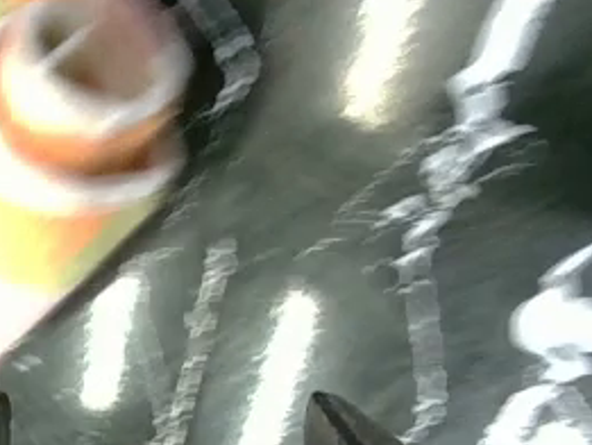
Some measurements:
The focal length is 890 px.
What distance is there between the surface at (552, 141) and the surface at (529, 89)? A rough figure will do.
0.01 m
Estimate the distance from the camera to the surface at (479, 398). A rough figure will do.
0.19 m
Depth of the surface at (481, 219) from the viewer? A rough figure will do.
0.17 m
